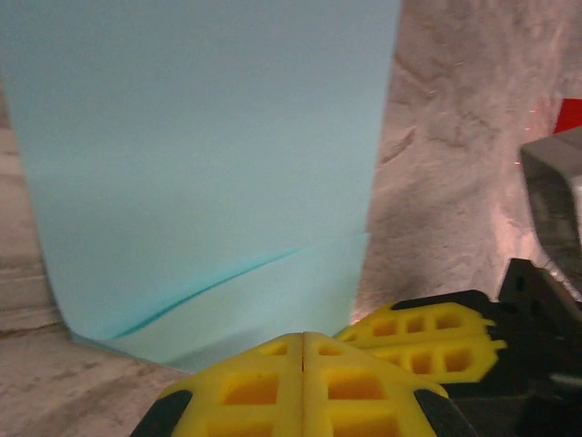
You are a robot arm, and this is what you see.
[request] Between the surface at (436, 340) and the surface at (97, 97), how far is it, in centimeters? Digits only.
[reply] 12.4
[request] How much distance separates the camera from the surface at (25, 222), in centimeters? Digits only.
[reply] 6.3
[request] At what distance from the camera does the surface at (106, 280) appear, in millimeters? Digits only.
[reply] 77
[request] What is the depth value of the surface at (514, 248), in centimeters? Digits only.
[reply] 33.2
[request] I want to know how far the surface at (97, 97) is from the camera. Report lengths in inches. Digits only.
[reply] 2.6
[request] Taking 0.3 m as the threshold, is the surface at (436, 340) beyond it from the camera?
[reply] no
